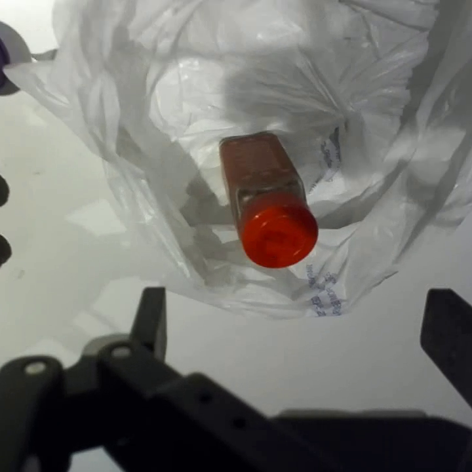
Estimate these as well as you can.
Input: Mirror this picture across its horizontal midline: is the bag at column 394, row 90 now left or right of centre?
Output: Right.
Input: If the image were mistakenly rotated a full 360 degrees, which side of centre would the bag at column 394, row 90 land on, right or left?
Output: Right.
